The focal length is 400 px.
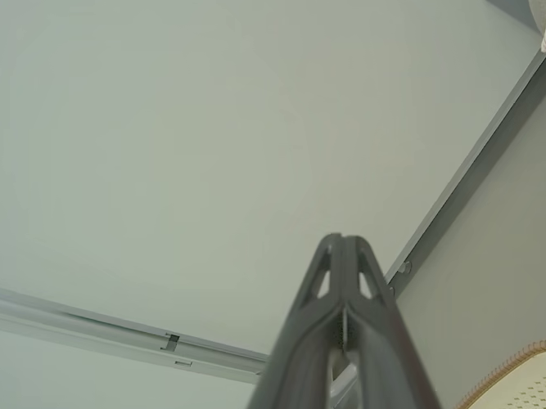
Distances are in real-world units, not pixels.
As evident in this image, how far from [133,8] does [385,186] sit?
1.793 feet

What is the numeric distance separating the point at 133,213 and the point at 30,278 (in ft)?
1.04

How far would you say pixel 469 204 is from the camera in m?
0.83

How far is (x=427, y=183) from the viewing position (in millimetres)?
800

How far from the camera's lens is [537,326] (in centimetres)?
56.1

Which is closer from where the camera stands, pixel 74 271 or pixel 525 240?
pixel 525 240

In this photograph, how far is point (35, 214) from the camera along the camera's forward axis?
88.7 centimetres

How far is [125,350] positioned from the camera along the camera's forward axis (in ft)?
2.95

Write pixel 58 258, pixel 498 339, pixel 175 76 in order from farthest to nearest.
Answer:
pixel 58 258, pixel 175 76, pixel 498 339

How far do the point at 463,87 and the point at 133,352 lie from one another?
33.89 inches

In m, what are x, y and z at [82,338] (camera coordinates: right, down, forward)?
(-0.394, 0.280, 0.888)

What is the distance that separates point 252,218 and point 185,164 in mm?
176

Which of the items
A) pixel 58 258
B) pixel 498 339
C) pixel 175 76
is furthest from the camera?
pixel 58 258

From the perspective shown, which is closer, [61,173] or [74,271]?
[61,173]

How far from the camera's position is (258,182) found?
0.82m

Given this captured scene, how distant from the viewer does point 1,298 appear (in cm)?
94.3

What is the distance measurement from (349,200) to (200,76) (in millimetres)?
372

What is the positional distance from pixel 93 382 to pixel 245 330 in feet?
1.16

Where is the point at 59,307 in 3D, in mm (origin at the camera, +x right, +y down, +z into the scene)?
(-494, 241, 1001)

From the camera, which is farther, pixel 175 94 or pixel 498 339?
pixel 175 94

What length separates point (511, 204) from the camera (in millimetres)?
704

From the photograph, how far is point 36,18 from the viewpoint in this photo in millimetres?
693

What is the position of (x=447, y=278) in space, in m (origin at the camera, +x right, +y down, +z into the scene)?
(0.372, 0.159, 0.817)
